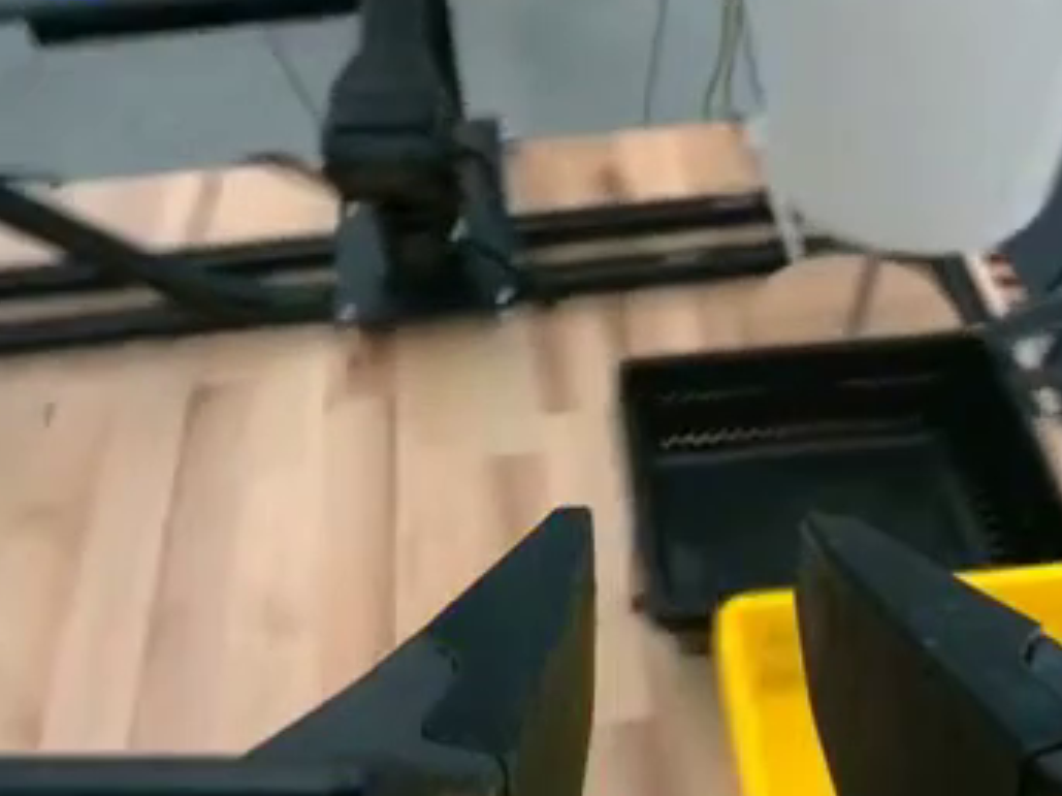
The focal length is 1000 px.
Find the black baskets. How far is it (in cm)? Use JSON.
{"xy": [834, 475], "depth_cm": 63.4}
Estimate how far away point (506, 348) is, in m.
0.704
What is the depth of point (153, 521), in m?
0.615
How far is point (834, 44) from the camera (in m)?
0.494
